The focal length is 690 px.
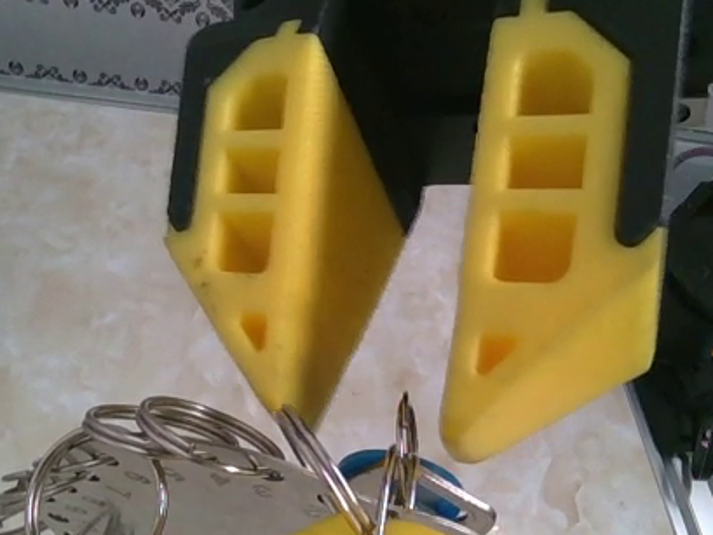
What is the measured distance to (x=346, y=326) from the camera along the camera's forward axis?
0.413 ft

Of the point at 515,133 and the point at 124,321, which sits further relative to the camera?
the point at 124,321

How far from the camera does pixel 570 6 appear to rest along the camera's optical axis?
9.9 centimetres

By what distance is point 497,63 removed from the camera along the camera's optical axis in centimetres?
10.1

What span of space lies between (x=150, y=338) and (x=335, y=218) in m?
0.373

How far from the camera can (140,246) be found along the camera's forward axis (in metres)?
0.517

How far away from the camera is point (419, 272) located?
1.815ft

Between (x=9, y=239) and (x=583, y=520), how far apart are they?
0.443 meters

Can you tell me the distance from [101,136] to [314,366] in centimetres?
53.9

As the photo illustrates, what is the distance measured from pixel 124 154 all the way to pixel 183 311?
175 mm

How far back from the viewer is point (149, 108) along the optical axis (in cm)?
63.3

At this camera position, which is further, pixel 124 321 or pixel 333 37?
pixel 124 321

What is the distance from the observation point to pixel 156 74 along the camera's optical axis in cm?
70.4

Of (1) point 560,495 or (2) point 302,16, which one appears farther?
(1) point 560,495

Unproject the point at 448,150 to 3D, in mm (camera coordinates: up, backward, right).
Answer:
(27, -159, 21)

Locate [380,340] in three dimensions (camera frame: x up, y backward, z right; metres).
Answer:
(-0.054, -0.499, 0.018)

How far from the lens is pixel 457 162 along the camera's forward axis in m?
0.161
